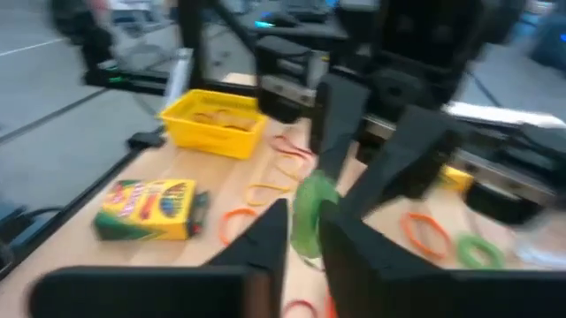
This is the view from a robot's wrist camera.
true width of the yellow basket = 15.8 cm
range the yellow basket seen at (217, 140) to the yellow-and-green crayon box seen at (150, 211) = 15.2 cm
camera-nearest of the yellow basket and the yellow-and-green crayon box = The yellow-and-green crayon box
